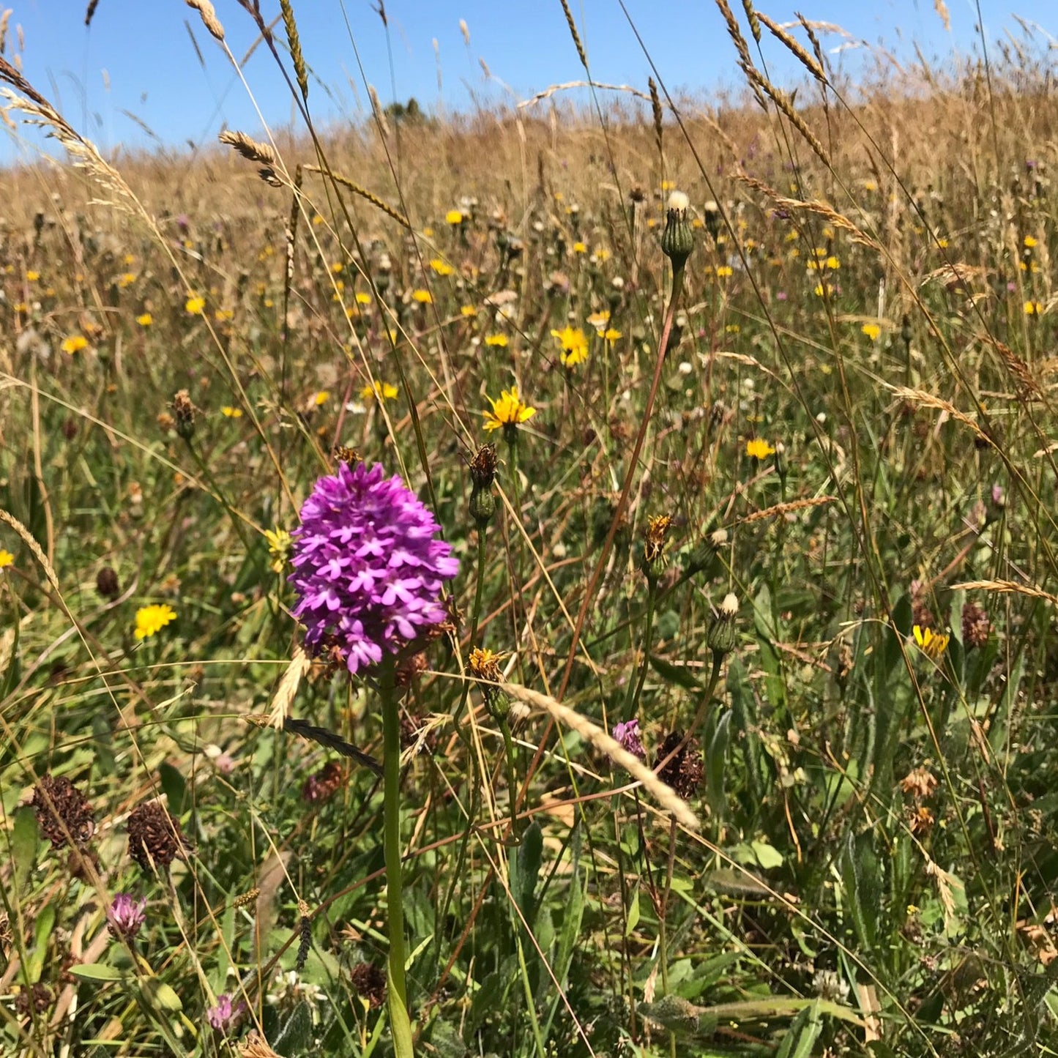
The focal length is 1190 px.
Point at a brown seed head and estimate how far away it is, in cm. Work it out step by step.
Position in the image: (62, 812)
Edge pixels: (42, 779), (81, 844)
Size in pixels = sqrt((81 - 42)^2 + (844 - 779)^2) = 76 px
Physical size ≈ 2.5 cm
Depth = focal length * physical size / size in pixels = 1190 * 2.5 / 76 = 39.1 cm
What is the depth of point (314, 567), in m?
0.308
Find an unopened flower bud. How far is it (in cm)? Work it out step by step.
Position in the image: (482, 485)
Edge pixels: (480, 528), (485, 444)
Size in pixels = sqrt((485 - 480)^2 + (528 - 444)^2) = 84 px
Physical size ≈ 2.7 cm
Depth = focal length * physical size / size in pixels = 1190 * 2.7 / 84 = 38.2 cm
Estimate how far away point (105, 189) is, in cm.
40.8
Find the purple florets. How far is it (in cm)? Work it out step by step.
Position in the image: (366, 565)
Edge pixels: (362, 463), (368, 665)
Size in pixels = sqrt((368 - 362)^2 + (665 - 463)^2) = 202 px
Physical size ≈ 5.1 cm
Depth = focal length * physical size / size in pixels = 1190 * 5.1 / 202 = 30.0 cm
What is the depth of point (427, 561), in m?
0.306
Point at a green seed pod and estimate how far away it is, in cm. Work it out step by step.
Position in the image: (677, 231)
Edge pixels: (677, 192), (677, 268)
Size in pixels = 268 - 192 = 76 px
Physical size ≈ 2.3 cm
Depth = focal length * physical size / size in pixels = 1190 * 2.3 / 76 = 36.0 cm
